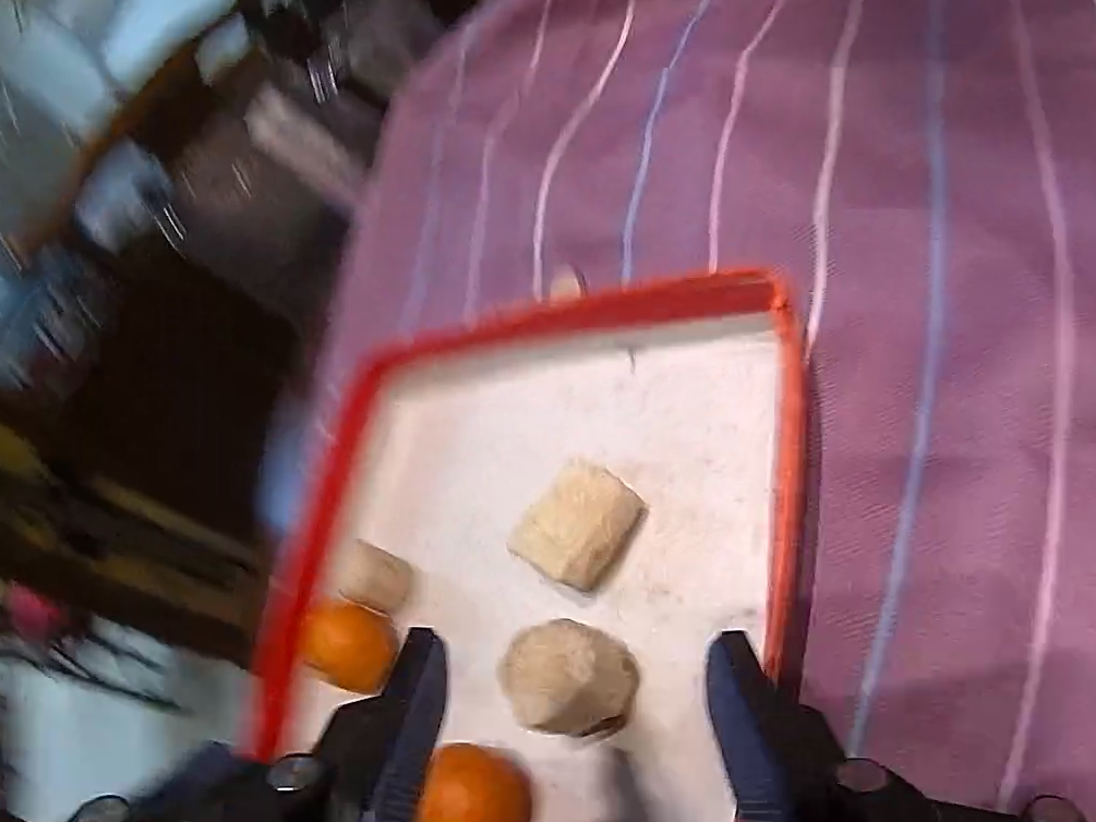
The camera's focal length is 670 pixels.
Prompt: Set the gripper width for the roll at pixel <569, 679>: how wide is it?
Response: around 0.039 meters

